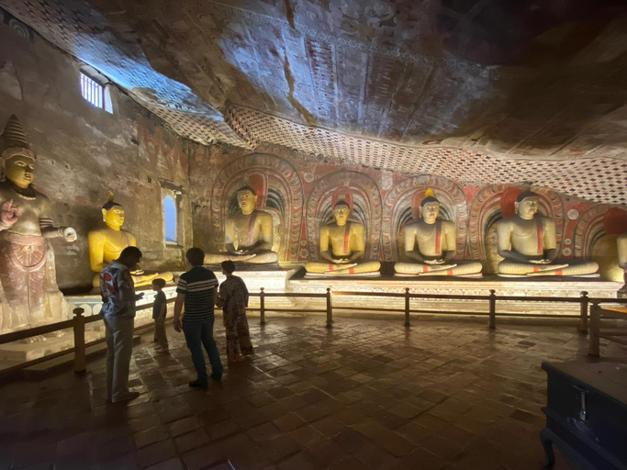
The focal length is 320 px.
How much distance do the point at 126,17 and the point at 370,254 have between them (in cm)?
700

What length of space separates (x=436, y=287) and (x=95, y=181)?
7.35 meters

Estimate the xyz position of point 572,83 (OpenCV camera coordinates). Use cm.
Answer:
(300, -177, 379)

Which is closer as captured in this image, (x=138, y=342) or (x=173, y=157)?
(x=138, y=342)

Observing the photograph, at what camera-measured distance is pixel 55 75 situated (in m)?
5.37

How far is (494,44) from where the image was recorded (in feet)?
11.0

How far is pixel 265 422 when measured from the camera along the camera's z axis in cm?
265

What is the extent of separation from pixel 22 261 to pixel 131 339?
2.59 metres

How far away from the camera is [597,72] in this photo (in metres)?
3.56

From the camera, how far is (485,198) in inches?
317

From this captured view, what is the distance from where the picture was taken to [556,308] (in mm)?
6273

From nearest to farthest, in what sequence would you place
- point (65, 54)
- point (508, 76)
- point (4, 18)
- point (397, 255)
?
point (508, 76)
point (4, 18)
point (65, 54)
point (397, 255)

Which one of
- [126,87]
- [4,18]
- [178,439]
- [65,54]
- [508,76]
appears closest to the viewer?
[178,439]

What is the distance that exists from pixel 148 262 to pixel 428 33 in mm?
7158

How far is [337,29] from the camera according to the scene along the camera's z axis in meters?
3.64

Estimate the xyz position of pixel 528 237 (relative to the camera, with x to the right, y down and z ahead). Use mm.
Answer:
(4883, 51, 7391)

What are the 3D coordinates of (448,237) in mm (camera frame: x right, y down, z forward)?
(3329, 56, 7957)

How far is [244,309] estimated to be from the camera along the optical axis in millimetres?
4097

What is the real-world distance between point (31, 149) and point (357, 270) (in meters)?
6.53

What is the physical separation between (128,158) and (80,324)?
4.54 metres

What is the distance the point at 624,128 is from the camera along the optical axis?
4526 millimetres

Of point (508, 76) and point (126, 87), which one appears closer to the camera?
point (508, 76)

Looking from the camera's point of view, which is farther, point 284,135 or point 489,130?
point 284,135
